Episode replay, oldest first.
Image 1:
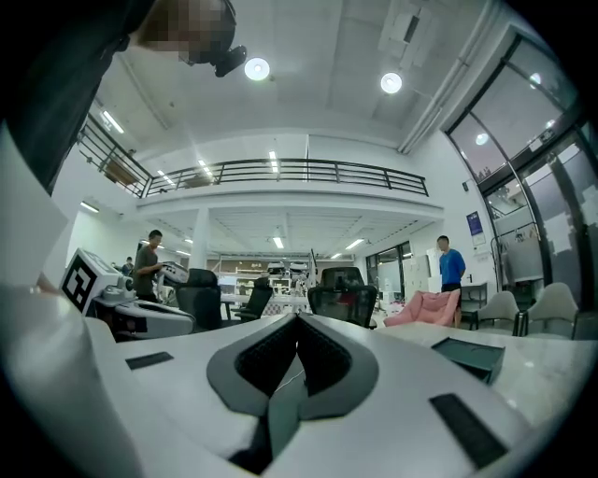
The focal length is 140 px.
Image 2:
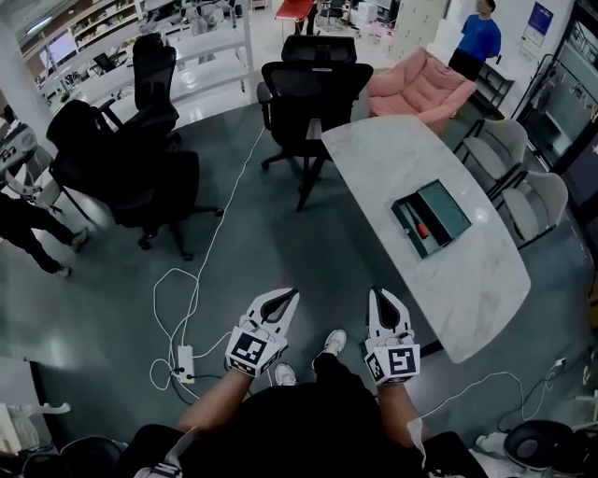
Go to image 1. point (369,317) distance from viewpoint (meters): 0.95
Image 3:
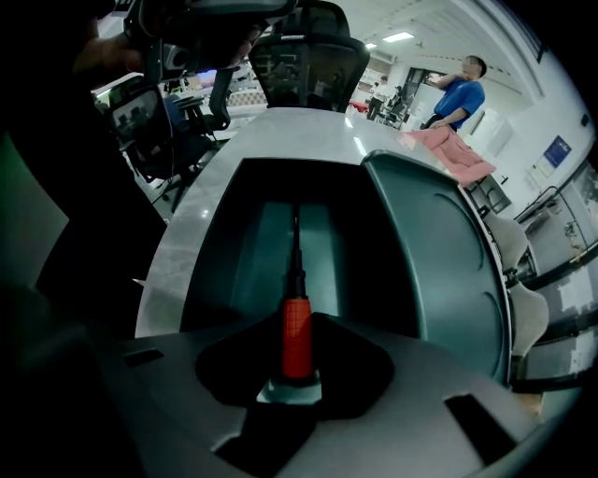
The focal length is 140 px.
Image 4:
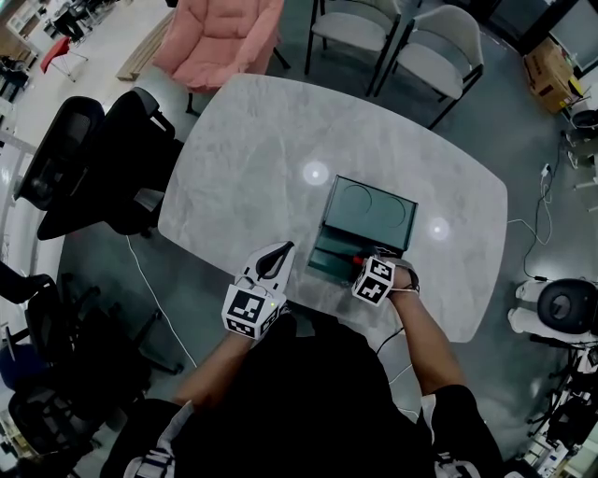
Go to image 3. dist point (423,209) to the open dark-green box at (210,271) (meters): 0.17
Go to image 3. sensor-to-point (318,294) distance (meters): 0.13
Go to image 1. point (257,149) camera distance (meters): 3.67
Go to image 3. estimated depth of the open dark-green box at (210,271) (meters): 0.09
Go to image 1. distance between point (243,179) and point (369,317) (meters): 3.31
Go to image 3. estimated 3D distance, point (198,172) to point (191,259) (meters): 1.75
